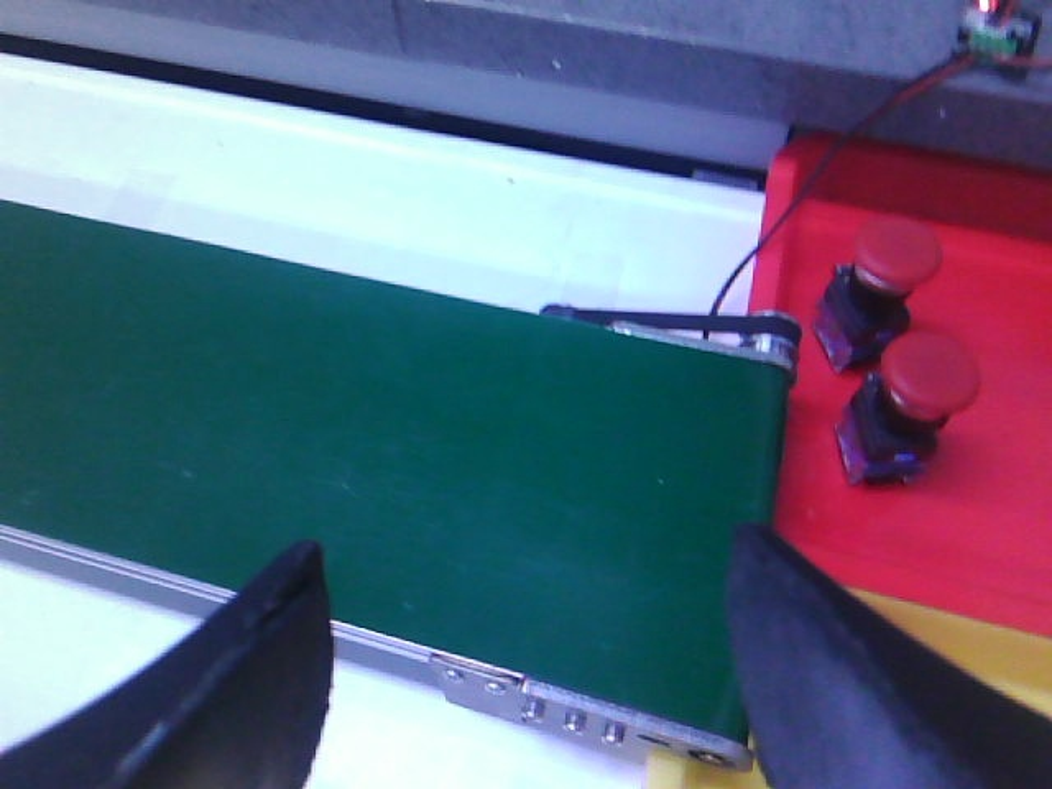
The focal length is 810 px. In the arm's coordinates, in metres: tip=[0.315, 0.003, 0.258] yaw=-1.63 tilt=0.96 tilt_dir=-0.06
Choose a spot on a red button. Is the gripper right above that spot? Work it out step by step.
Red button: at (929, 370)
Going straight down, the gripper lands at: (542, 785)
Error right in the picture ≈ 0.163 m
Error up in the picture ≈ 0.148 m
Picture right, in the arm's axes = (cos(yaw), sin(yaw)) = (cos(-1.63), sin(-1.63)) = (-0.059, -0.998)
Picture up, in the arm's axes = (-sin(yaw), cos(yaw)) = (0.998, -0.059)
Move = error right · picture right + error up · picture up = 0.163 · (-0.059, -0.998) + 0.148 · (0.998, -0.059) = (0.138, -0.171) m
Goal = tip + move = (0.315, 0.003) + (0.138, -0.171) = (0.453, -0.168) m
Length of the move = √(0.138² + (-0.171)²) = 0.220 m
Lined up (within 0.02 m)? 0.220 ≥ 0.02, so no
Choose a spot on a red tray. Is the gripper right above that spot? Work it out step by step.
Red tray: at (955, 541)
Going straight down, the gripper lands at: (542, 785)
Error right in the picture ≈ 0.191 m
Error up in the picture ≈ 0.105 m
Picture right, in the arm's axes = (cos(yaw), sin(yaw)) = (cos(-1.63), sin(-1.63)) = (-0.059, -0.998)
Picture up, in the arm's axes = (-sin(yaw), cos(yaw)) = (0.998, -0.059)
Move = error right · picture right + error up · picture up = 0.191 · (-0.059, -0.998) + 0.105 · (0.998, -0.059) = (0.094, -0.197) m
Goal = tip + move = (0.315, 0.003) + (0.094, -0.197) = (0.409, -0.194) m
Length of the move = √(0.094² + (-0.197)²) = 0.218 m
Lined up (within 0.02 m)? 0.218 ≥ 0.02, so no
